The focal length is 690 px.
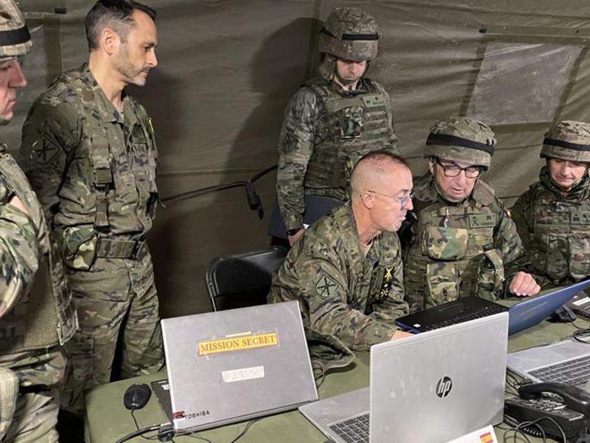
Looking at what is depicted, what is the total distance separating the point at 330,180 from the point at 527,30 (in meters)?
1.72

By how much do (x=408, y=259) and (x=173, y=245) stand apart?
44.9 inches

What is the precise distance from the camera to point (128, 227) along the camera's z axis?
220 centimetres

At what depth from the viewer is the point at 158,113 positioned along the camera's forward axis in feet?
9.76

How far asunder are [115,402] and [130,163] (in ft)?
2.95

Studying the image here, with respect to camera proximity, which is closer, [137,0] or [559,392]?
[559,392]

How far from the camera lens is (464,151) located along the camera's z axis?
2.54m

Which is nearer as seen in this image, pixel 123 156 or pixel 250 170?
pixel 123 156

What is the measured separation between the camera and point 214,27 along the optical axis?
3004 millimetres

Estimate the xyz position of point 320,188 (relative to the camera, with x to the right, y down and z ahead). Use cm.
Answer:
(11, -14, 298)

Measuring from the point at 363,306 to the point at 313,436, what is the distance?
0.81 m

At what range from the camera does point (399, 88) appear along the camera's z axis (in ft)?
11.7

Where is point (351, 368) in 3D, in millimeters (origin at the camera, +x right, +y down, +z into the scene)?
(141, 371, 1741)

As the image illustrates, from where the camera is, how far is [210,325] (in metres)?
1.45

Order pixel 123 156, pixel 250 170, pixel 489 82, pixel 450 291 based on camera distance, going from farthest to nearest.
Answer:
1. pixel 489 82
2. pixel 250 170
3. pixel 450 291
4. pixel 123 156

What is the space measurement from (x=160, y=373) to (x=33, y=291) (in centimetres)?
41

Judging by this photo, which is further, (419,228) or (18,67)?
(419,228)

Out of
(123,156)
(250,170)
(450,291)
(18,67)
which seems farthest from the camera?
(250,170)

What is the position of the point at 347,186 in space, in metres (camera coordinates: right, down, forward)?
(0.22, -0.15, 2.92)

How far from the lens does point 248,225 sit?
133 inches

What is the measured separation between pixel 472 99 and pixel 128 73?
233 centimetres

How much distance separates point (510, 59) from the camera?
3.92 metres

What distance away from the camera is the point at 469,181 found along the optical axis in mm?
2575
